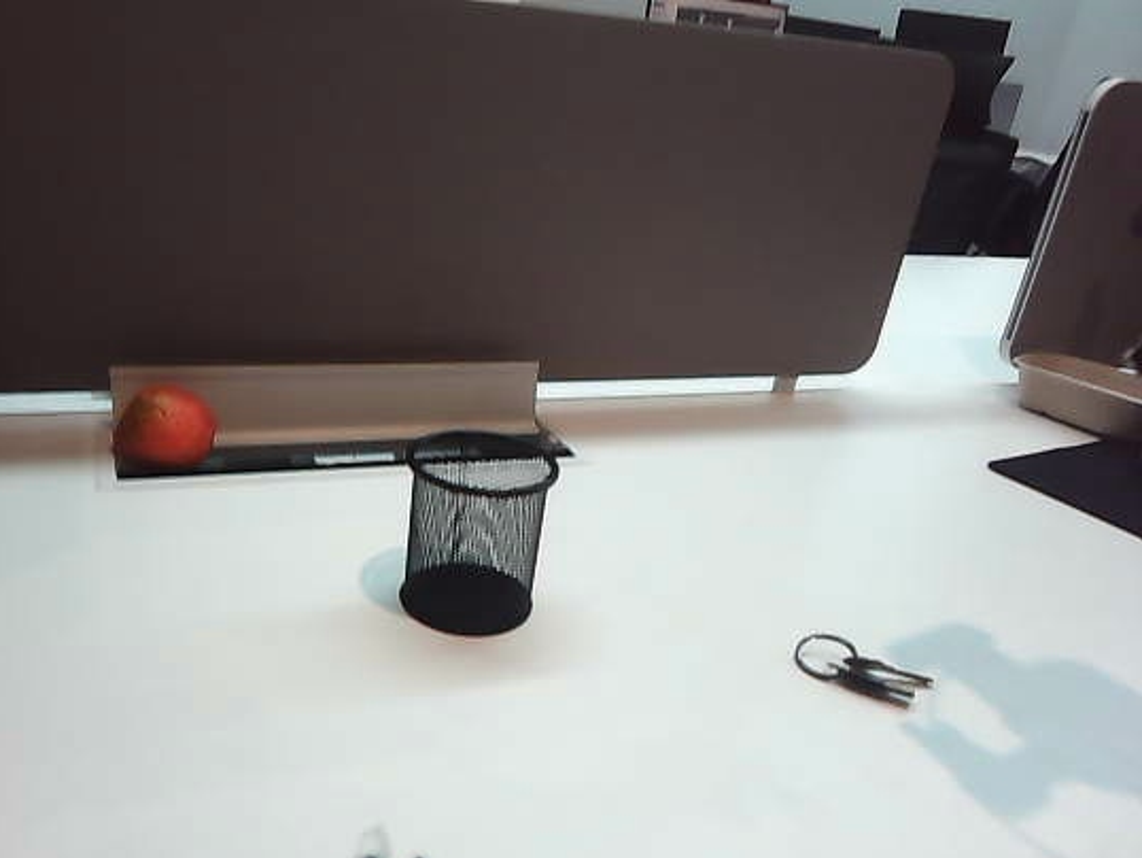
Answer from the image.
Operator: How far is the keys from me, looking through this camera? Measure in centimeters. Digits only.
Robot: 57
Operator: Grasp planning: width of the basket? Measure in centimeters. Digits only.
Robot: 8
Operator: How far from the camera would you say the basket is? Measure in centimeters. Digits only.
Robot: 55
